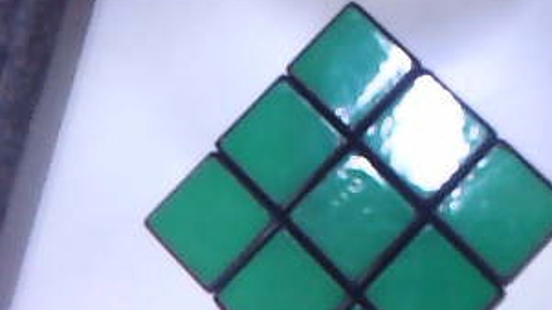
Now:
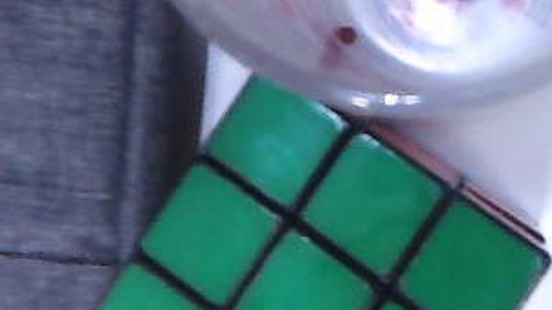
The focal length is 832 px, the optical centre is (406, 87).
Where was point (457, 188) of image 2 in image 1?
moved
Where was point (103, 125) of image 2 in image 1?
out of view
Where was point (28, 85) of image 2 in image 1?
out of view
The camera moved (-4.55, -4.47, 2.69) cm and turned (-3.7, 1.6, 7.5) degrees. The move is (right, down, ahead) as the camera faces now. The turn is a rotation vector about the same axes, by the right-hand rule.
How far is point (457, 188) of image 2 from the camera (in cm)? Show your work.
In image 1: it moved, so can't triangulate
Estimated depth ≈ 16.3 cm
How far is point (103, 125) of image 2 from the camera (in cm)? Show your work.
In image 1: out of view, so can't triangulate
Estimated depth ≈ 18.0 cm
